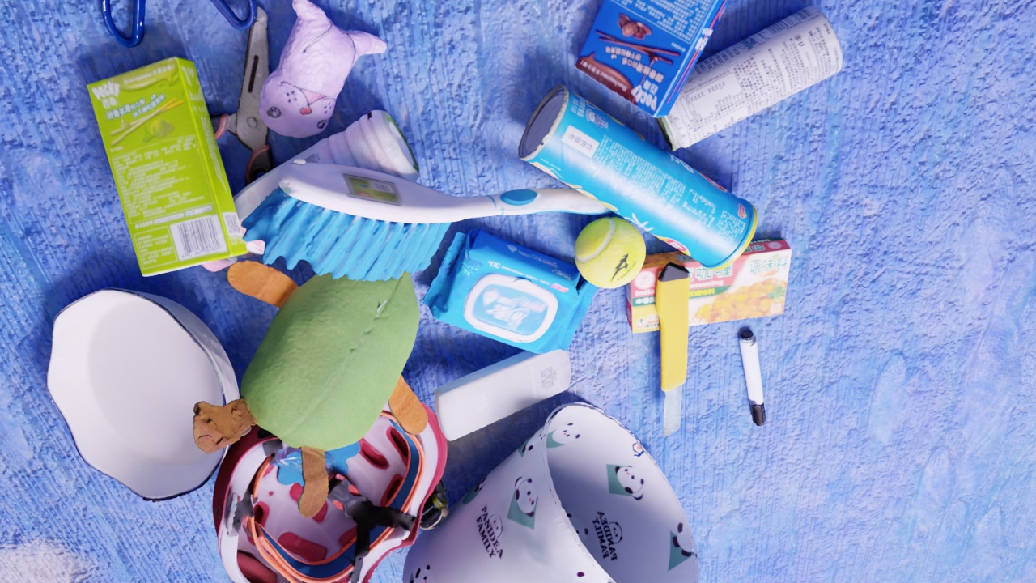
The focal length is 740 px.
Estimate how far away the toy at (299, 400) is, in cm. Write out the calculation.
Opposite edges: (312, 277), (312, 517)
Physical size parallel to the image plane ≈ 20.8 cm
Size in the image = 517 − 277 = 240 px
Depth = focal length × physical size ÷ size in the image = 740 × 20.8 ÷ 240 = 64.1 cm
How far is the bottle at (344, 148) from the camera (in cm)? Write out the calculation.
Opposite edges: (203, 265), (417, 166)
Physical size parallel to the image plane ≈ 19.7 cm
Size in the image = √((417 − 203)² + (265 − 166)²) = 236 px
Depth = focal length × physical size ÷ size in the image = 740 × 19.7 ÷ 236 = 61.8 cm
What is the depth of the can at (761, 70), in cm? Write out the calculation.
Opposite edges: (658, 122), (835, 33)
Physical size parallel to the image plane ≈ 16.2 cm
Size in the image = √((835 − 658)² + (122 − 33)²) = 198 px
Depth = focal length × physical size ÷ size in the image = 740 × 16.2 ÷ 198 = 60.5 cm
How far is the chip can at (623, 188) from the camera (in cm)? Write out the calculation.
Opposite edges: (532, 114), (745, 248)
Physical size parallel to the image plane ≈ 21.9 cm
Size in the image = √((745 − 532)² + (248 − 114)²) = 252 px
Depth = focal length × physical size ÷ size in the image = 740 × 21.9 ÷ 252 = 64.3 cm
